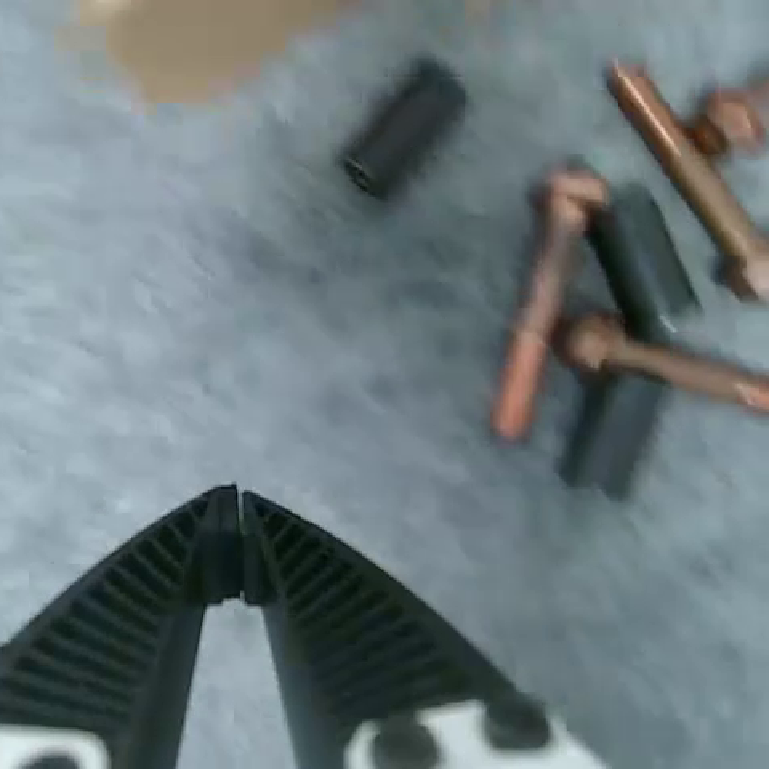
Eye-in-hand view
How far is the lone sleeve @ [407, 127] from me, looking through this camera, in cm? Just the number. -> 19.3
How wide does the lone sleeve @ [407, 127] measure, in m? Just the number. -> 0.019
